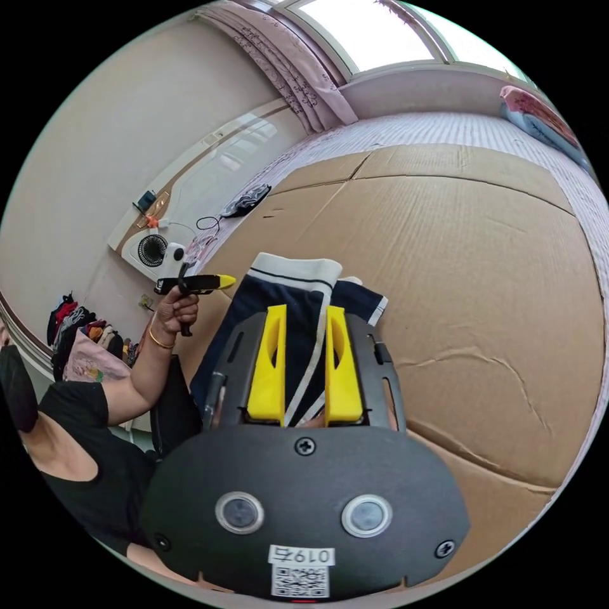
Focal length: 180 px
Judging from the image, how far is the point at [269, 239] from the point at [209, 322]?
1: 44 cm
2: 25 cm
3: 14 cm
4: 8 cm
1
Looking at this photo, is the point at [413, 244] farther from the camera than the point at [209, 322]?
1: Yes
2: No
2
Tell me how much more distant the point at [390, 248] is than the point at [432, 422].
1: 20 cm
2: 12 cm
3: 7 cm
1
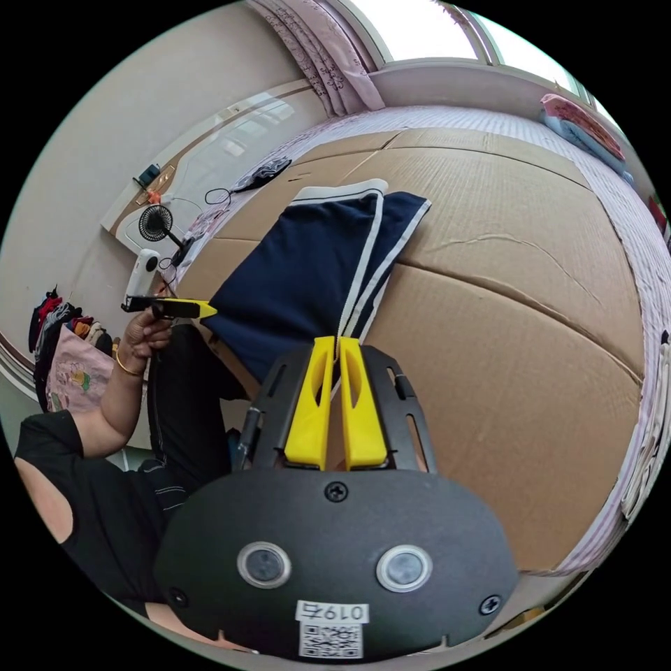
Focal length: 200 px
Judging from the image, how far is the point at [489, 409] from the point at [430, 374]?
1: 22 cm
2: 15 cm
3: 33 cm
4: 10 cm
4
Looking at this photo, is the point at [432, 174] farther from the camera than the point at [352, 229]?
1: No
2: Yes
2
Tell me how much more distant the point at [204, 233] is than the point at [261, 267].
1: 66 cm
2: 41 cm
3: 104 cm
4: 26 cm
1
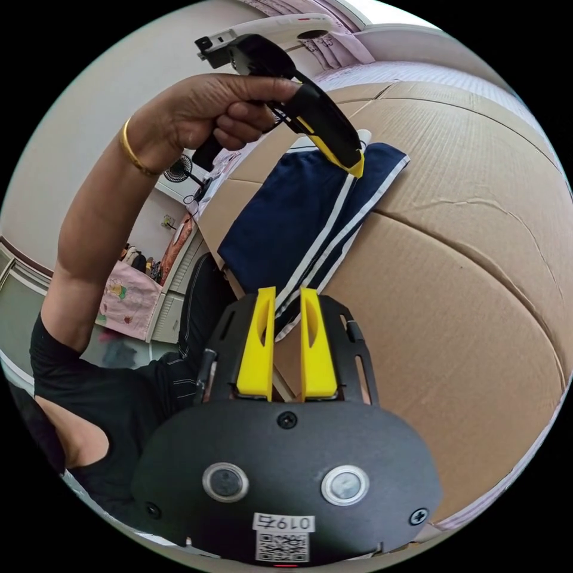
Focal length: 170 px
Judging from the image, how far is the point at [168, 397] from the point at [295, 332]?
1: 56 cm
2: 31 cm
1
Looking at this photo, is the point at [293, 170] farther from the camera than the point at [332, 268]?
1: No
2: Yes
2
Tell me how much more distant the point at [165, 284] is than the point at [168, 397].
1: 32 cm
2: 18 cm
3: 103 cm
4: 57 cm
3
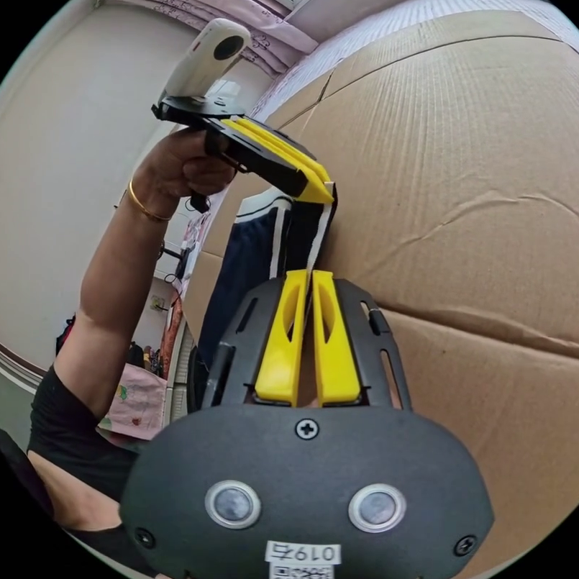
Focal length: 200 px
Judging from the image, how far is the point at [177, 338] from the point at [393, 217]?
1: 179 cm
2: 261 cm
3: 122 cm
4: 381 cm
1
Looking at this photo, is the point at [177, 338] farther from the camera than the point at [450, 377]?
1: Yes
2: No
1
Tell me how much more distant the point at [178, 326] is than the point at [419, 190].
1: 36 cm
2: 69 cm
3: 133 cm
3
